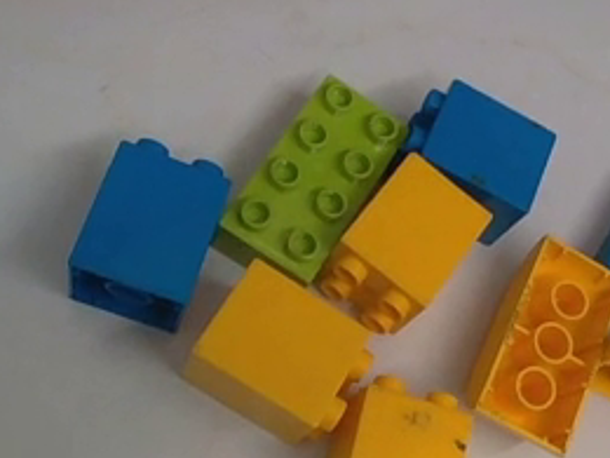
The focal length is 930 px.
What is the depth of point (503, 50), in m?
0.341
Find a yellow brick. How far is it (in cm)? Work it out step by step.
Pixel: (280, 355)
Edges: (217, 315), (343, 396)
Span in pixels = √((343 - 217)² + (396 - 315)²) = 150 px
True span ≈ 4.0 cm
Distance = focal length × true span / span in pixels = 930 × 4.0 / 150 = 24.8 cm
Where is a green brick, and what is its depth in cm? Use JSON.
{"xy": [289, 214], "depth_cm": 27.2}
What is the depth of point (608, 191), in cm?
33.7
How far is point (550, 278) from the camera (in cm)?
29.7
